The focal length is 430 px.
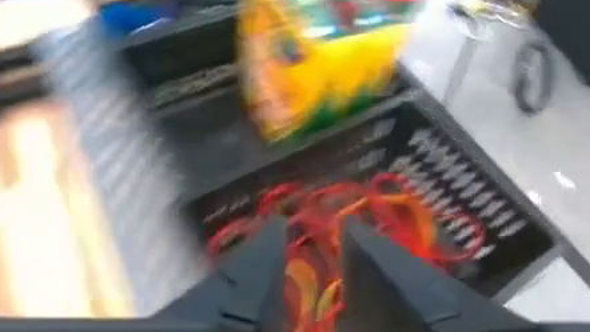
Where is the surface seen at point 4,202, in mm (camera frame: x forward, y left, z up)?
(372, 258, -32)

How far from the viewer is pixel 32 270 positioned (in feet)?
1.125

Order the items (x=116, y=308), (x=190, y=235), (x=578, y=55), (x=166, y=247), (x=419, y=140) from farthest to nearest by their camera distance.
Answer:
(x=578, y=55), (x=116, y=308), (x=419, y=140), (x=166, y=247), (x=190, y=235)

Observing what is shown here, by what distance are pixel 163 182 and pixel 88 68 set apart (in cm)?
11.1

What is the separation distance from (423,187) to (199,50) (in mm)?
165

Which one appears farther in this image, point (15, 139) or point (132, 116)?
point (15, 139)

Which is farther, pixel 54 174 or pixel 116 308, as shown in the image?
pixel 54 174

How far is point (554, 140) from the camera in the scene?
1763 mm

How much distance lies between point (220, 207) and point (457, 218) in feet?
0.445

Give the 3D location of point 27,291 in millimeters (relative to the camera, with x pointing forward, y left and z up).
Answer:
(333, 212, -99)

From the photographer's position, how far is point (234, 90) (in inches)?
12.09

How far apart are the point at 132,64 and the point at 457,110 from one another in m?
1.710

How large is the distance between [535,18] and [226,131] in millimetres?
2323

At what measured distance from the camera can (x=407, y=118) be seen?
255 mm

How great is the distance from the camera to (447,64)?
1.950 meters

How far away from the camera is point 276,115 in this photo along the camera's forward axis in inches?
10.46

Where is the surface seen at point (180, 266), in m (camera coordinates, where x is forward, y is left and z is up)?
(0.227, 0.060, -0.053)

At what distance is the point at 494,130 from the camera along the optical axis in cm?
174.4

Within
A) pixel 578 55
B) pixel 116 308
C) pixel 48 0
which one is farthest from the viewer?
pixel 578 55

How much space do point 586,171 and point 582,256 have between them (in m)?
0.401

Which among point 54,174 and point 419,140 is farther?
point 54,174

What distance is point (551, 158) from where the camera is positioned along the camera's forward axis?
1.705 m

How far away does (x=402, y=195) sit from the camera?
0.268 meters
